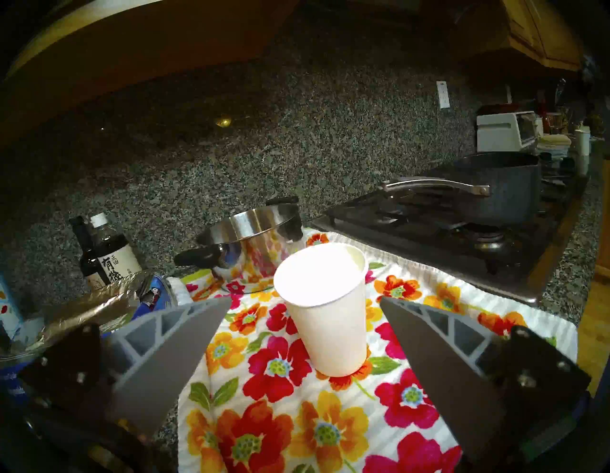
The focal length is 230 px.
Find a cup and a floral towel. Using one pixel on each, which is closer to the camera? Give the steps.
Cup: pixel (322, 278), depth ≈ 22.3 cm
Floral towel: pixel (257, 409), depth ≈ 19.5 cm
Comparison: 19.5 < 22.3
Answer: floral towel
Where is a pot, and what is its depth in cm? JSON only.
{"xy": [244, 248], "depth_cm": 34.1}
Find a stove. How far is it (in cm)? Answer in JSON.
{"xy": [511, 261], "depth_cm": 25.5}
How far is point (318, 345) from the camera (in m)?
0.19
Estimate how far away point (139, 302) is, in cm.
26.1
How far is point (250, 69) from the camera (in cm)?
53.2
